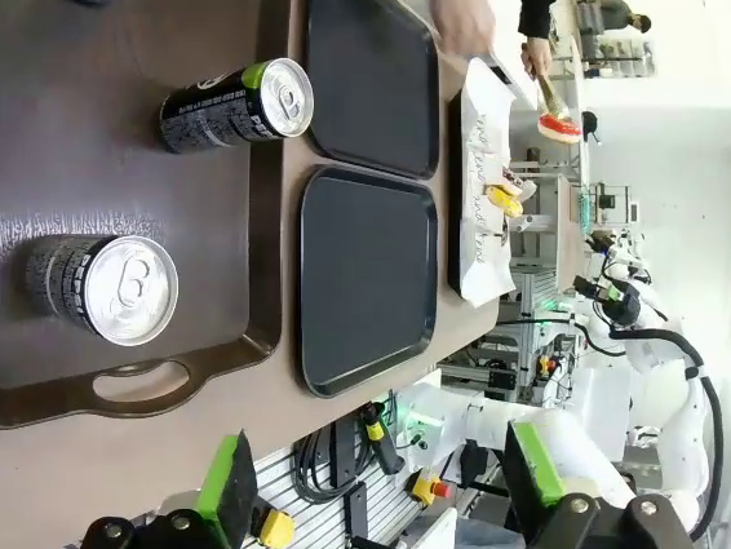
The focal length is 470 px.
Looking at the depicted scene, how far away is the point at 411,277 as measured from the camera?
696mm

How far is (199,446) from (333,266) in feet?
0.82

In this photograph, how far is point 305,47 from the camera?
463 mm

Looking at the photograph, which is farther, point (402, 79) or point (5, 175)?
point (402, 79)

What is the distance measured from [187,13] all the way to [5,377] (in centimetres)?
31.4

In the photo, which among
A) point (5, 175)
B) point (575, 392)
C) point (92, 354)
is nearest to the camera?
point (5, 175)

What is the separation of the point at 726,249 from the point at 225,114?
4.75 m

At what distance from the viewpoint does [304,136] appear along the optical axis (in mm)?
479

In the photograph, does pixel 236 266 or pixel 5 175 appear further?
pixel 236 266

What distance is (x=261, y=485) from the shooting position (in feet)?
2.14

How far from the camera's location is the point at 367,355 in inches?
23.78

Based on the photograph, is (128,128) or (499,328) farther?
(499,328)

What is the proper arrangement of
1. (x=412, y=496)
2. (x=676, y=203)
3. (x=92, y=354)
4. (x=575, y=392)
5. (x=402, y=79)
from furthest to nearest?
(x=676, y=203) > (x=575, y=392) > (x=412, y=496) > (x=402, y=79) > (x=92, y=354)

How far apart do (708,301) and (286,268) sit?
4683 mm

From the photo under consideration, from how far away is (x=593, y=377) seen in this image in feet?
8.62

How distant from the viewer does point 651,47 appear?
353.1 cm

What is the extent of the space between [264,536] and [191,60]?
62.9 cm

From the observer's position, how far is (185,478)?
1.186 feet

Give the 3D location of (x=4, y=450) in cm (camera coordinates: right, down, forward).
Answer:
(-24.2, 11.5, 22.9)

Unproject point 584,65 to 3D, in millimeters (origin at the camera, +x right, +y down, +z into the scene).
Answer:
(2075, -2010, 3822)

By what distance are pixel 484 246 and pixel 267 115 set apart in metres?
0.70

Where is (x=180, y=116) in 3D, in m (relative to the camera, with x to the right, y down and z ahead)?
(-0.133, -0.113, 0.306)

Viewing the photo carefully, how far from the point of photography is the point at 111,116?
0.29 meters
